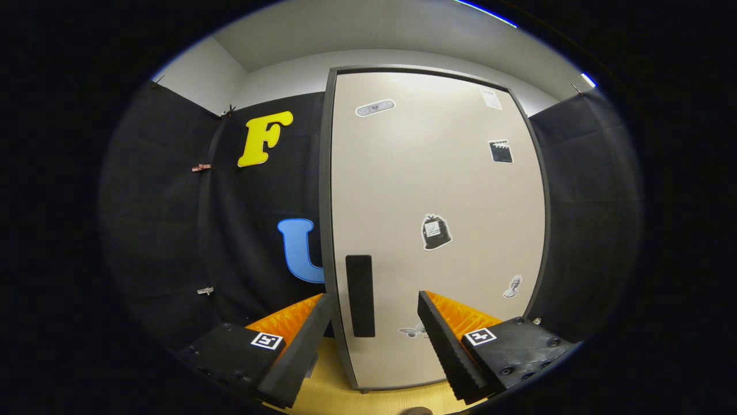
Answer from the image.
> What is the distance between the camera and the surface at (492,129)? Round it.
Around 23 cm.
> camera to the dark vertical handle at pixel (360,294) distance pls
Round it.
23 cm, roughly.
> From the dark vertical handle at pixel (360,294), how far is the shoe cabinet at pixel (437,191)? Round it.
19 cm or so.
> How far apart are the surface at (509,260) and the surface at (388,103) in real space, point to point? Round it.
I'd say 33 cm.
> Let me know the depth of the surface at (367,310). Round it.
Roughly 23 cm from the viewpoint.
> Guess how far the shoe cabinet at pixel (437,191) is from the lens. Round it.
Its depth is about 23 cm.
